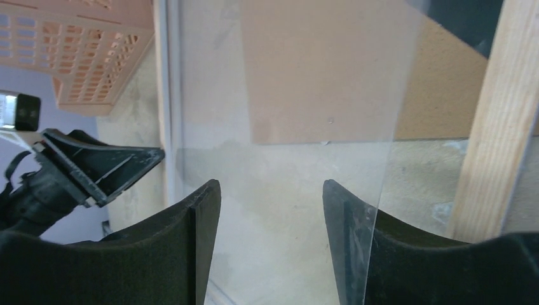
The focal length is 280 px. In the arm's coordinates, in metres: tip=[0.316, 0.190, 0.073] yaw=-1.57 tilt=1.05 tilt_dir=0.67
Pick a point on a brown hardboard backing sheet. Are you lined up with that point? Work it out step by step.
Brown hardboard backing sheet: pixel (326, 79)
Going straight down, the gripper lands at: (336, 170)
Offset right in the picture ≈ -0.007 m
Offset up in the picture ≈ 0.061 m
Picture right, in the arm's axes = (cos(yaw), sin(yaw)) = (cos(-1.57), sin(-1.57)) = (0.001, -1.000)
Picture up, in the arm's axes = (-sin(yaw), cos(yaw)) = (1.000, 0.001)
Move = offset right × picture right + offset up × picture up = -0.007 × (0.001, -1.000) + 0.061 × (1.000, 0.001) = (0.061, 0.007) m
Target = tip + move = (0.316, 0.190) + (0.061, 0.007) = (0.377, 0.197) m
Length of the move = √(0.061² + 0.007²) = 0.061 m
Lined up (within 0.02 m)? 0.061 ≥ 0.02, so no
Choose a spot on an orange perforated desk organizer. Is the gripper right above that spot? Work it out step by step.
Orange perforated desk organizer: pixel (79, 40)
Going straight down, the gripper lands at: (336, 170)
Offset right in the picture ≈ -0.308 m
Offset up in the picture ≈ 0.127 m
Picture right, in the arm's axes = (cos(yaw), sin(yaw)) = (cos(-1.57), sin(-1.57)) = (0.001, -1.000)
Picture up, in the arm's axes = (-sin(yaw), cos(yaw)) = (1.000, 0.001)
Move = offset right × picture right + offset up × picture up = -0.308 × (0.001, -1.000) + 0.127 × (1.000, 0.001) = (0.127, 0.308) m
Target = tip + move = (0.316, 0.190) + (0.127, 0.308) = (0.443, 0.498) m
Length of the move = √(0.127² + 0.308²) = 0.333 m
Lined up (within 0.02 m)? 0.333 ≥ 0.02, so no
